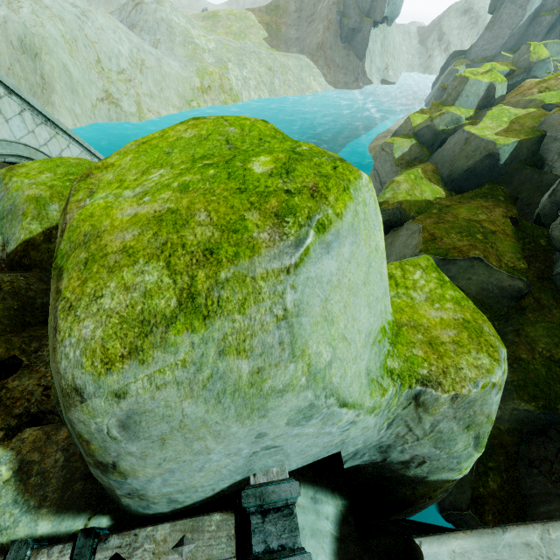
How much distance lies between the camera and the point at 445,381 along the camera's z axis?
8.46 ft

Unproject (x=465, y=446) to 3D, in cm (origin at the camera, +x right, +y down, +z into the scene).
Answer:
(194, 175, 294)

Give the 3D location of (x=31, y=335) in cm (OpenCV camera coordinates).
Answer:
(-299, 67, 337)

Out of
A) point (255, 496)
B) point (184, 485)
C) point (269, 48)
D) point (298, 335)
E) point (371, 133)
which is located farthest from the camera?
point (269, 48)

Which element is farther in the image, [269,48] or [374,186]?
[269,48]

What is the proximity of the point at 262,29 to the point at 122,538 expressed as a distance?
60271mm

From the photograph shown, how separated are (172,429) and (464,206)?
14.5 meters

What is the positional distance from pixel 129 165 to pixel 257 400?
2.28 m

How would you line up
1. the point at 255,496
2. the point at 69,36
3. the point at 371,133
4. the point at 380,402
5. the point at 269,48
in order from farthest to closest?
the point at 269,48
the point at 371,133
the point at 69,36
the point at 380,402
the point at 255,496

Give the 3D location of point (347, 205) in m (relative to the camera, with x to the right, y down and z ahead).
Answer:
(0.45, -0.50, 1.86)

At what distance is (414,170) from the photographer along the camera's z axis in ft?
50.0

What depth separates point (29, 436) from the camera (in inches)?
101

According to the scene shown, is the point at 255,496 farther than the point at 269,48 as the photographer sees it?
No

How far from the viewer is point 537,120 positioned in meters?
14.9

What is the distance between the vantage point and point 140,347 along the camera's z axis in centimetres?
145

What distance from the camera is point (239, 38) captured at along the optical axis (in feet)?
139

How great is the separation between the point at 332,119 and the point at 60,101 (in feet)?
111

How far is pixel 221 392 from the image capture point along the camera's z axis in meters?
1.56

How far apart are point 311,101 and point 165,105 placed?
2173 centimetres

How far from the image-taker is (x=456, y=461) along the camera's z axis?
9.86ft

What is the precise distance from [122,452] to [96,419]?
0.96 feet

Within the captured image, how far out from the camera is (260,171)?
1.97 meters

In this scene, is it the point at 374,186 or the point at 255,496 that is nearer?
the point at 255,496
